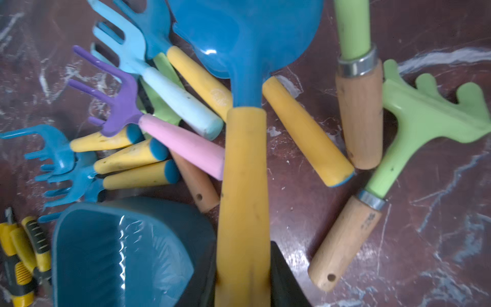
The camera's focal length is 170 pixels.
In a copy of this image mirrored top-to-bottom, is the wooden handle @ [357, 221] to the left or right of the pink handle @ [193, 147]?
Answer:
Right.
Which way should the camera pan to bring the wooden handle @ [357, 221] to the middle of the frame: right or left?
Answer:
Right.
